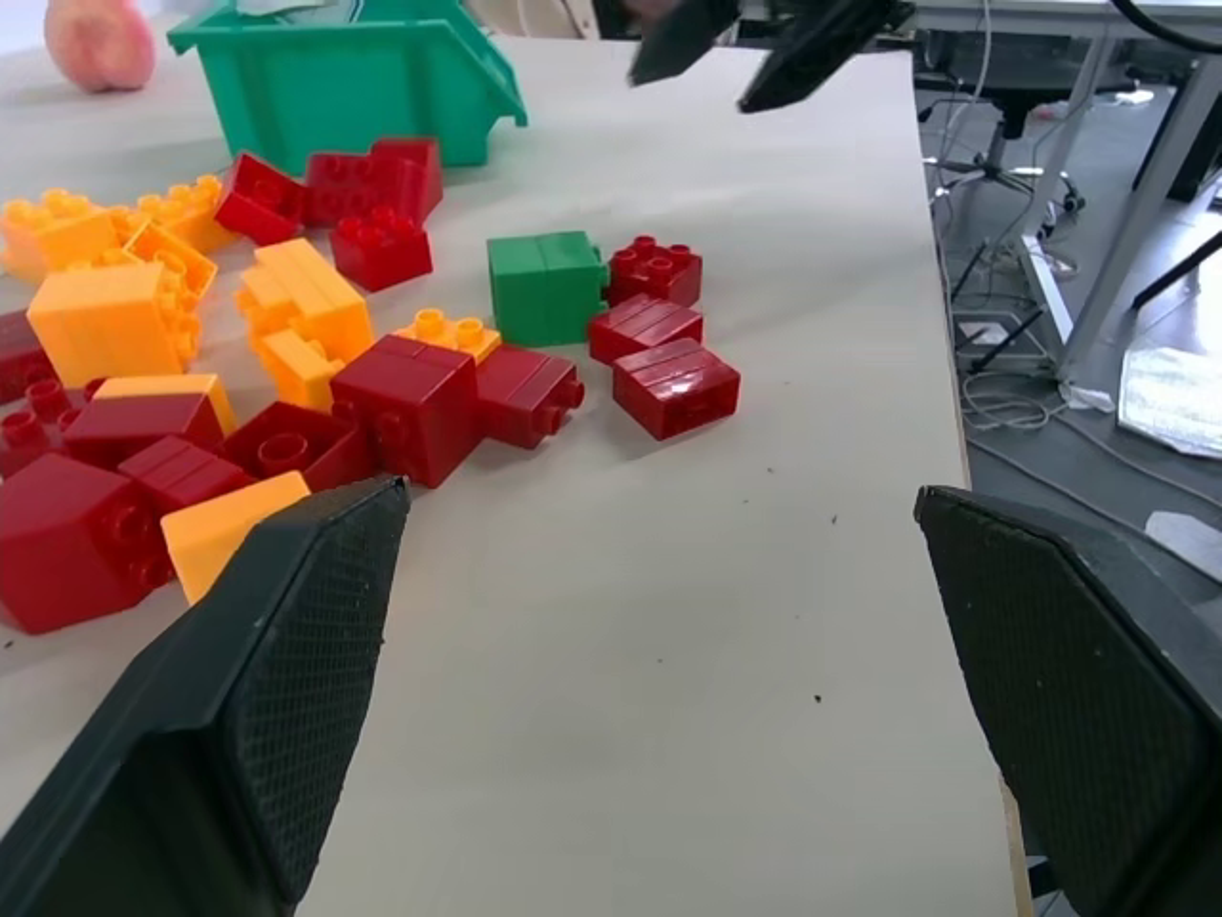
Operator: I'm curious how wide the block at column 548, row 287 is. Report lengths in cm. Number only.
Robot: 4.1
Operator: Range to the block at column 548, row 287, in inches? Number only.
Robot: 10.6
